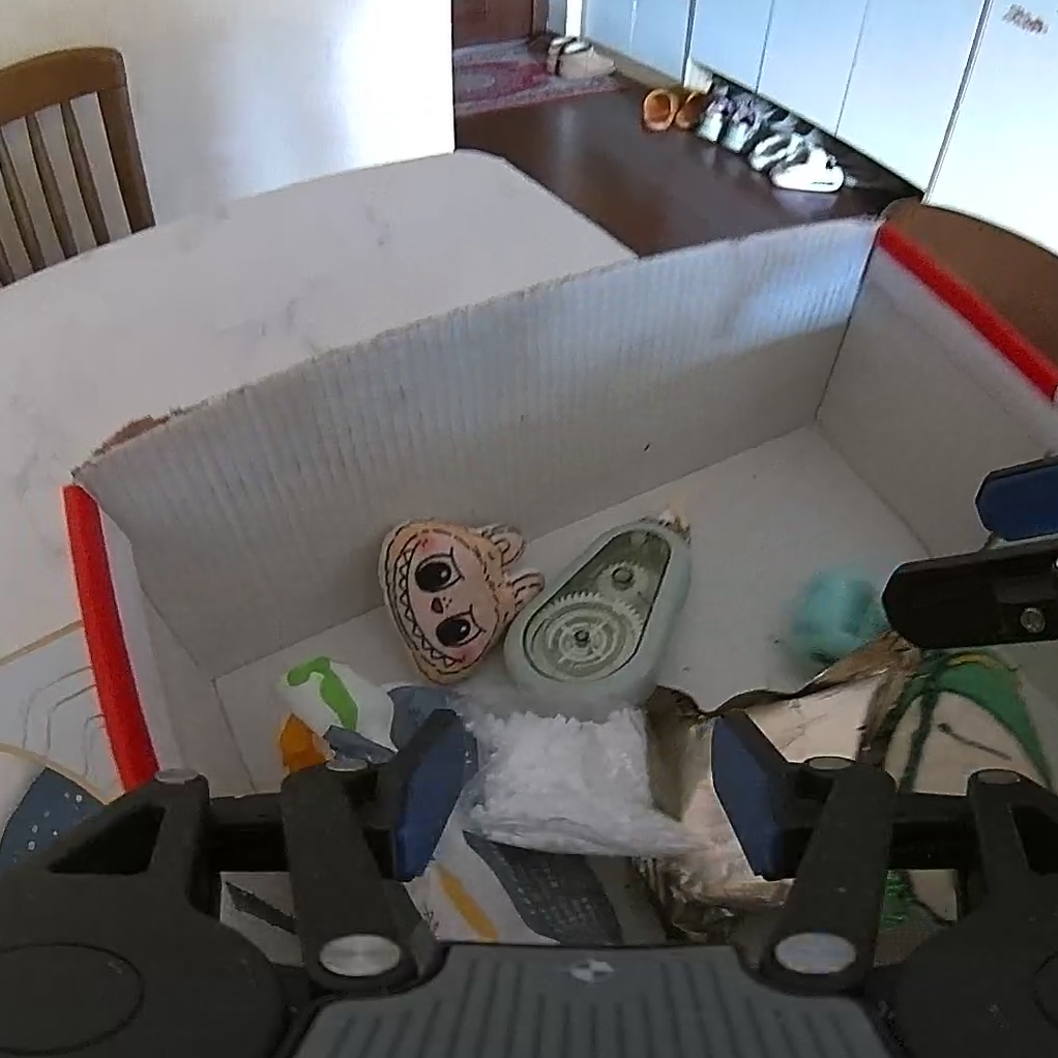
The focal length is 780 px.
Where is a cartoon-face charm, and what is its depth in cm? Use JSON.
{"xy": [451, 598], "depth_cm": 24.1}
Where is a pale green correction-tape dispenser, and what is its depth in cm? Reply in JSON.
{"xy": [597, 618], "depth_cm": 25.3}
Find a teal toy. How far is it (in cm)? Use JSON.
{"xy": [835, 613], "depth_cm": 26.1}
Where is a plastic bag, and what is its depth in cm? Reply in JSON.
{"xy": [566, 767], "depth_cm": 20.0}
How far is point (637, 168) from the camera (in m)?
2.043
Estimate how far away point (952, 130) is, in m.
1.549
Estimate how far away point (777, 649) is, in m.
0.273
